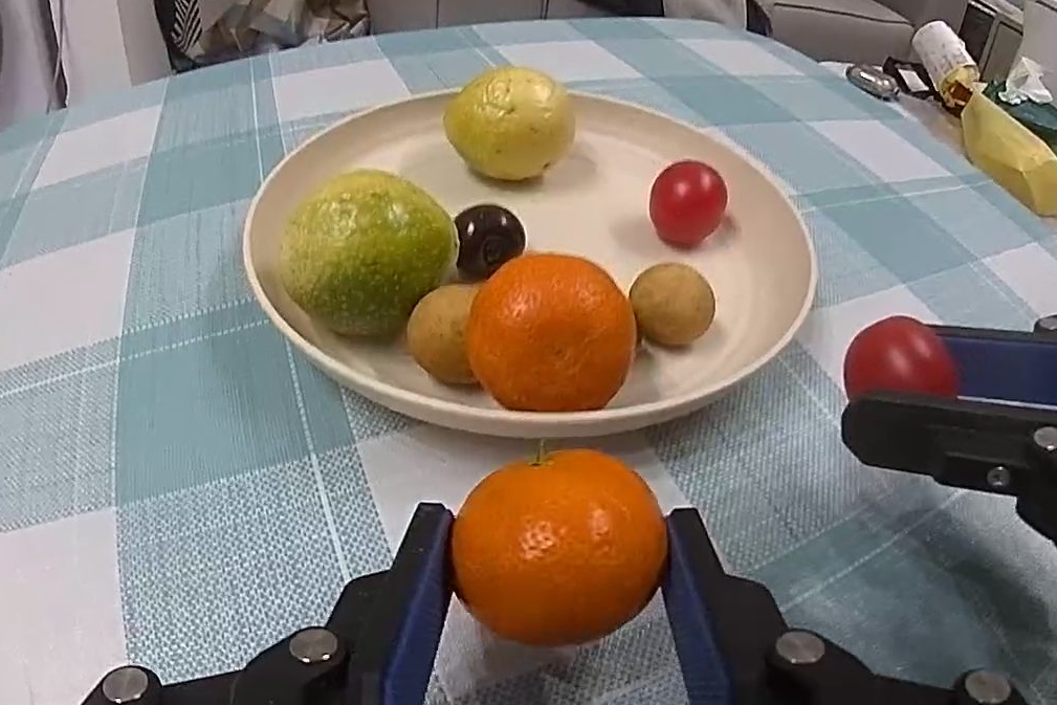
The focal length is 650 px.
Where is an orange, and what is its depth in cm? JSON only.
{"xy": [559, 543], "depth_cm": 10.1}
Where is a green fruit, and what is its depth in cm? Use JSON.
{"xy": [367, 245], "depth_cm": 16.3}
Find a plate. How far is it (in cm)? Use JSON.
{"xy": [588, 207], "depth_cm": 25.6}
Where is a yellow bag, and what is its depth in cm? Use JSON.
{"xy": [1013, 155], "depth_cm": 51.5}
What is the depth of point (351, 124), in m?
0.248
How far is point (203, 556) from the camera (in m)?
0.140
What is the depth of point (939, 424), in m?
0.119
